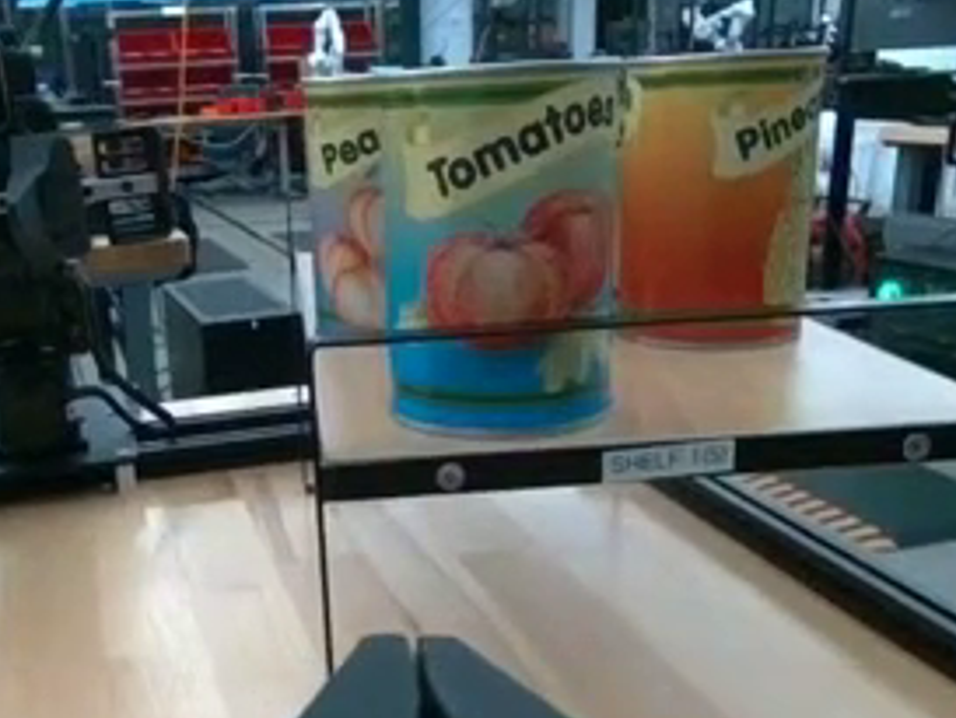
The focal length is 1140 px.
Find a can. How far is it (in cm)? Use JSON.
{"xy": [723, 131], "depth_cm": 37.8}
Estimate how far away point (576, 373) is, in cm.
32.0
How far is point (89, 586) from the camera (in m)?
0.60
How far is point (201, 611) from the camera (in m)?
0.57
